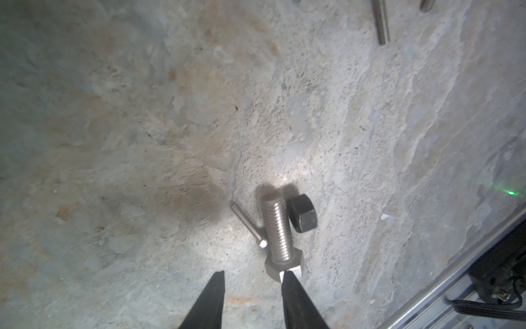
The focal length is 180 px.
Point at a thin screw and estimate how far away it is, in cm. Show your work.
Position in the image: (260, 237)
Edges: (231, 201), (266, 246)
Size in the image = √((266 − 231)² + (246 − 201)²) = 57 px
Actual size ≈ 3.9 cm
Depth = focal length × actual size ÷ size in the image = 180 × 3.9 ÷ 57 = 12.3 cm
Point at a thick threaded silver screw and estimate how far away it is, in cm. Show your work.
Position in the image: (272, 202)
Edges: (271, 193), (284, 262)
Size in the image = √((284 − 271)² + (262 − 193)²) = 70 px
Actual size ≈ 4.4 cm
Depth = focal length × actual size ÷ size in the image = 180 × 4.4 ÷ 70 = 11.3 cm
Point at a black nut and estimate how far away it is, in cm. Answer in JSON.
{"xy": [302, 215], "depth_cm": 11.1}
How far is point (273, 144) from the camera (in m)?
0.112
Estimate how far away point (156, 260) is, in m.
0.118
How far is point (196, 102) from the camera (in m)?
0.097
